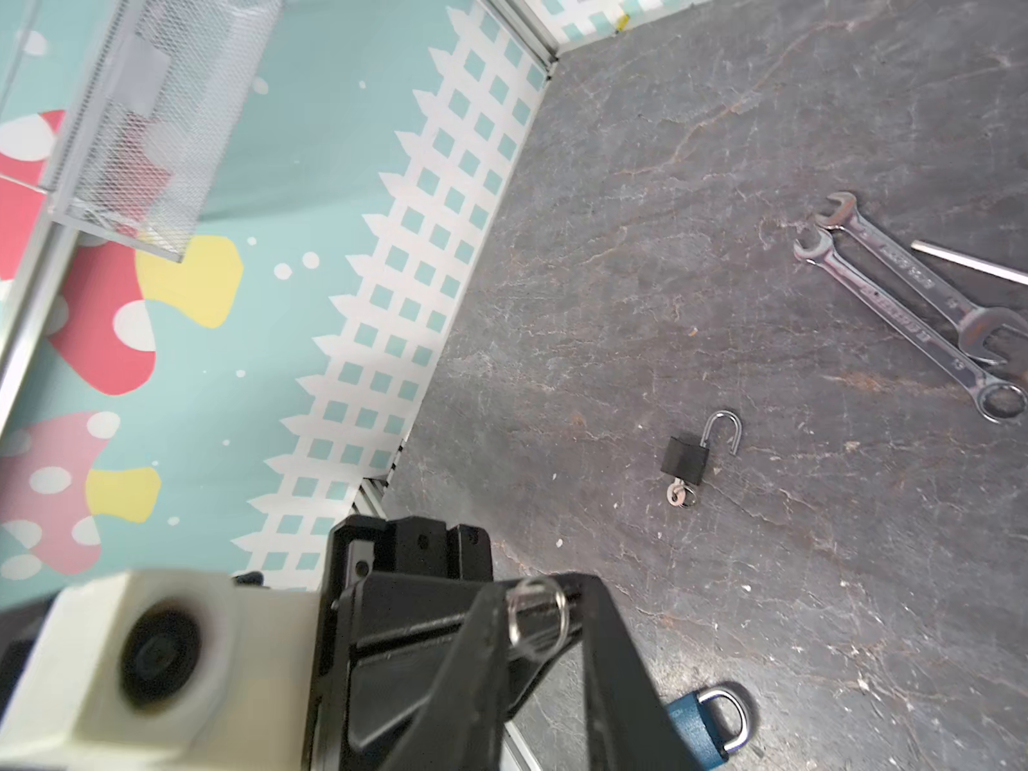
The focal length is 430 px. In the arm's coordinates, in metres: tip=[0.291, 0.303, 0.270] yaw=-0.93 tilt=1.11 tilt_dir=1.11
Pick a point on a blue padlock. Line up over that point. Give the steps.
Blue padlock: pixel (691, 716)
Going straight down, the gripper lands at: (823, 602)
Error right in the picture ~ -0.092 m
Error up in the picture ~ -0.063 m
Picture right, in the arm's axes = (cos(yaw), sin(yaw)) = (cos(-0.93), sin(-0.93)) = (0.598, -0.802)
Picture up, in the arm's axes = (-sin(yaw), cos(yaw)) = (0.802, 0.598)
Move = error right * picture right + error up * picture up = -0.092 * (0.598, -0.802) + (-0.063) * (0.802, 0.598) = (-0.106, 0.036) m
Goal = tip + move = (0.291, 0.303) + (-0.106, 0.036) = (0.185, 0.339) m
Distance to move = sqrt((-0.106)**2 + 0.036**2) = 0.112 m
Already lined up (within 0.02 m)? 0.112 >= 0.02, so no
